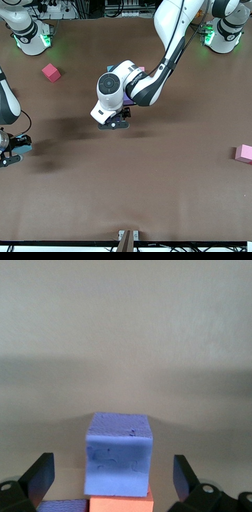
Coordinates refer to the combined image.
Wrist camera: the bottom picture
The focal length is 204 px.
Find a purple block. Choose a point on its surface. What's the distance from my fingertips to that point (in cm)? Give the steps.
Where the fingertips would meet: at (114, 464), depth ≈ 16.4 cm
Purple block: at (118, 455), depth ≈ 16.8 cm
Ahead = object depth − fingertip depth = 16.8 − 16.4 = 0.4 cm
Right of the fingertips ≈ 0.3 cm
Down from the fingertips ≈ -0.6 cm
Total distance = √(ahead² + right² + down²) = √(0.4² + 0.3² + (-0.6)²) = 0.8 cm
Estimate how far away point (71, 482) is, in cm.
24.8
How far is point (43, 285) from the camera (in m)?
0.20
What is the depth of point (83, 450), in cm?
23.9
